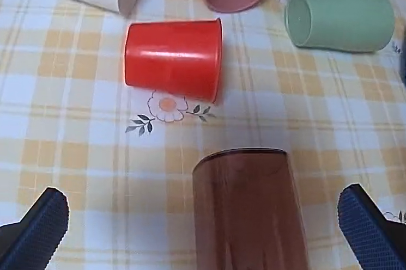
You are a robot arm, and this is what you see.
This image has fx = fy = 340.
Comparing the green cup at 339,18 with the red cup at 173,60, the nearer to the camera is the red cup.
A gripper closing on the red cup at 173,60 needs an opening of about 2.6 inches.
